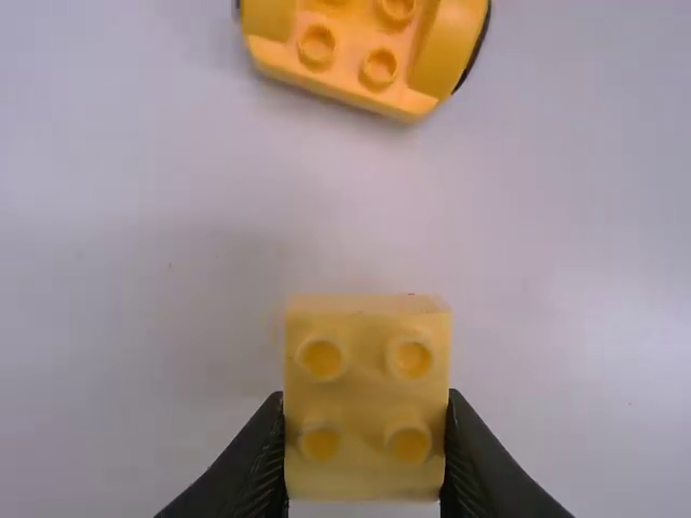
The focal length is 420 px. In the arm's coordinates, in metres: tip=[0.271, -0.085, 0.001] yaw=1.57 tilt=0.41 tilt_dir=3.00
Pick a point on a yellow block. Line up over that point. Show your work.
Yellow block: pixel (366, 372)
Where the gripper would land: (356, 415)
Gap right in the image ≈ 0.001 m
Gap up in the image ≈ 0.015 m
Image right, in the arm's axes = (cos(yaw), sin(yaw)) = (cos(1.57), sin(1.57)) = (0.001, 1.000)
Image up, in the arm's axes = (-sin(yaw), cos(yaw)) = (-1.000, 0.001)
Move = gap right · image right + gap up · image up = 0.001 · (0.001, 1.000) + 0.015 · (-1.000, 0.001) = (-0.015, 0.001) m
New position = tip + move = (0.271, -0.085) + (-0.015, 0.001) = (0.256, -0.084) m
Distance to move = √((-0.015)² + 0.001²) = 0.015 m
Lined up before moving (within 0.02 m)? 0.015 < 0.02, so yes
